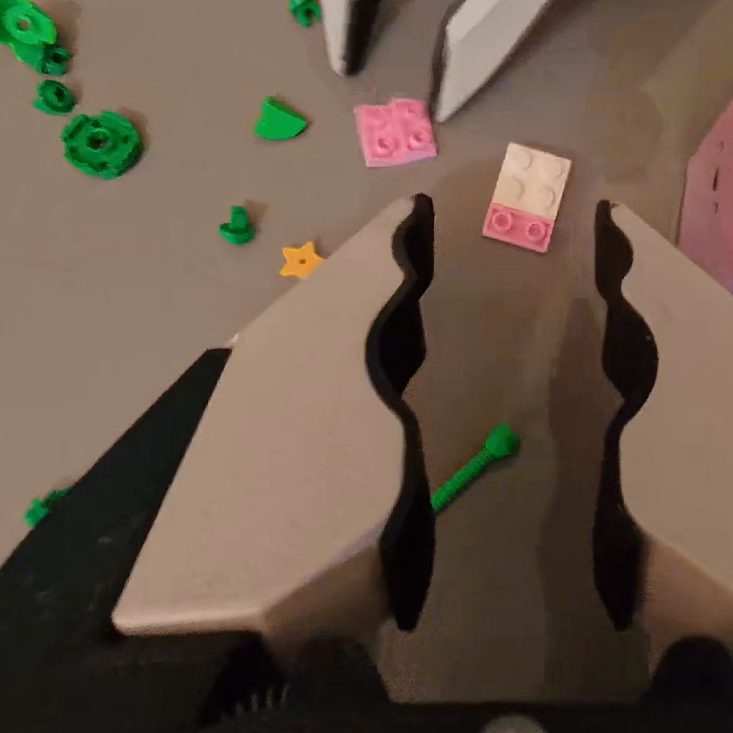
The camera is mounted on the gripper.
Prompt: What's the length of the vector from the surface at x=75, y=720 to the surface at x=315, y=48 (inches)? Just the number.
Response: 6.3

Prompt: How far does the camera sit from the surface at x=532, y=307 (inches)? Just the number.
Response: 6.4

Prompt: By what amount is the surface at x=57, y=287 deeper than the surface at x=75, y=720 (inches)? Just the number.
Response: 4.2

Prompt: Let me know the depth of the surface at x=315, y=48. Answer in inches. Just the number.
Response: 7.2

